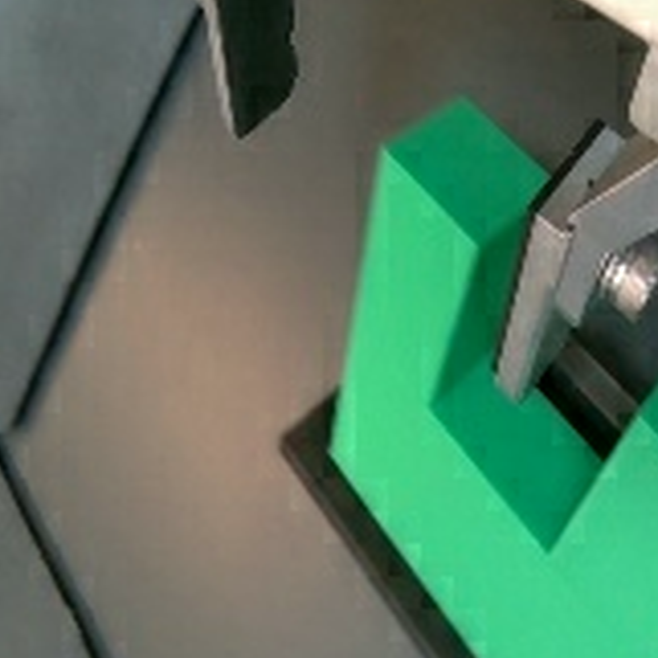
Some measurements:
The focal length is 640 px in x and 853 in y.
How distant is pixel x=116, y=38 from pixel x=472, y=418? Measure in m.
About 0.221 meters.
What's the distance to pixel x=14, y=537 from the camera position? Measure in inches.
About 13.3 inches.
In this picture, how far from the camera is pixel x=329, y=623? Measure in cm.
About 25.3 centimeters.
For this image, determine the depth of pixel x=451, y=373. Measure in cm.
About 16.6 centimeters.
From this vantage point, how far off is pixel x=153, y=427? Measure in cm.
About 30.6 centimeters.
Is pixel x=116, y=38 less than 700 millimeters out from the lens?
Yes.
